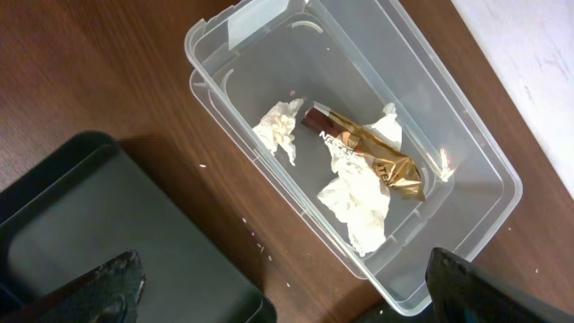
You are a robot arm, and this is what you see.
<question>Distance of point 65,223 from the lens in centimetres? A rough figure will do. Tell me briefly.</question>
<answer>Looks like 29 cm.</answer>
<question>Distance of point 60,82 from the lens in centimetres? A rough figure will do. Tell me briefly.</question>
<answer>Looks like 30 cm.</answer>
<question>Distance of point 472,210 from the lens in centimetres? A rough figure will do. Tell me briefly.</question>
<answer>Looks like 32 cm.</answer>
<question>Distance of point 547,126 from the lens in centimetres? A rough figure will do. Tell me briefly.</question>
<answer>Looks like 41 cm.</answer>
